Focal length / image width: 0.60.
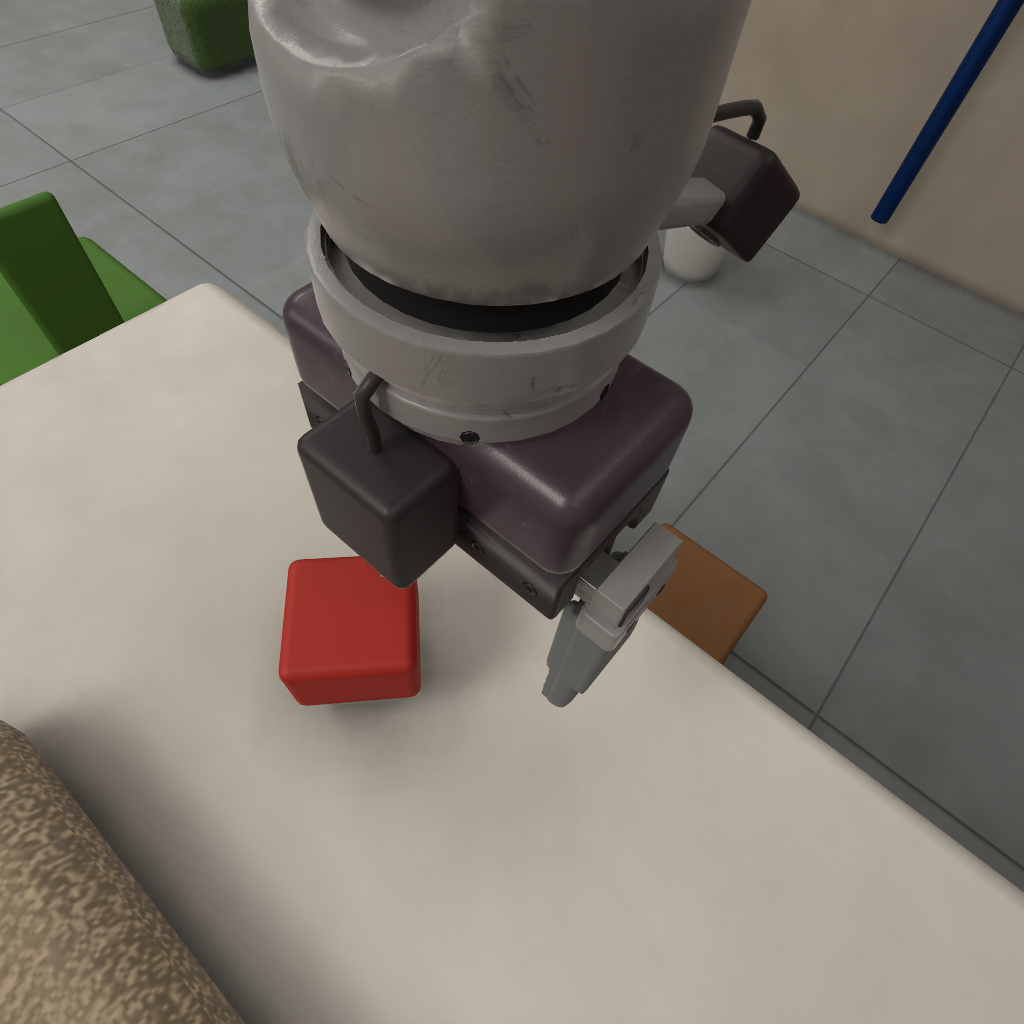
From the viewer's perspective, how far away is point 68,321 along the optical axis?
1.03 metres

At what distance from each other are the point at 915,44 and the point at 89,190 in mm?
2660

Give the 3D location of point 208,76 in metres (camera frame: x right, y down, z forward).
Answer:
(-1.257, -1.804, 2.589)

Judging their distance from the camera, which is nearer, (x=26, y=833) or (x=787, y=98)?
(x=26, y=833)

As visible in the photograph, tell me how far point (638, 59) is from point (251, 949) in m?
0.32

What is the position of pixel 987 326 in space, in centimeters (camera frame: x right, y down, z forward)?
(157.4, -61.4, 206.8)

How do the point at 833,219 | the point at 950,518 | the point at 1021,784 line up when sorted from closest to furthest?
the point at 1021,784, the point at 950,518, the point at 833,219

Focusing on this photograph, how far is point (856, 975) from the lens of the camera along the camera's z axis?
0.873 feet

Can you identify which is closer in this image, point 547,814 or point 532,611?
point 547,814

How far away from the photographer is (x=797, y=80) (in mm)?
2121

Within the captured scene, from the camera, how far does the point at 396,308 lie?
11.0 cm

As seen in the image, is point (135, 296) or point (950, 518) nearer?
point (135, 296)

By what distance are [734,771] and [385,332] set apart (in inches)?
11.35

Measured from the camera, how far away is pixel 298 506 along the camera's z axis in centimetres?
37.2

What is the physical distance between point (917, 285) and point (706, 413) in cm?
107.5

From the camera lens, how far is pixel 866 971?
267 millimetres

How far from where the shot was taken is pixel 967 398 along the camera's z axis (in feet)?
6.14

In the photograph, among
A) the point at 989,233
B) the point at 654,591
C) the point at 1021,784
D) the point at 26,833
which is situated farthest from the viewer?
the point at 989,233

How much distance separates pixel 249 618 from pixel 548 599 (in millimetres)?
235

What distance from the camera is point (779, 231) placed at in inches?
89.82

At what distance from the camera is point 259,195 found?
2163 mm

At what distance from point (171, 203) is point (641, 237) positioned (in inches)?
99.23

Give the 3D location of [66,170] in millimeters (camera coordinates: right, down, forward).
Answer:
(-1538, -1179, 2158)
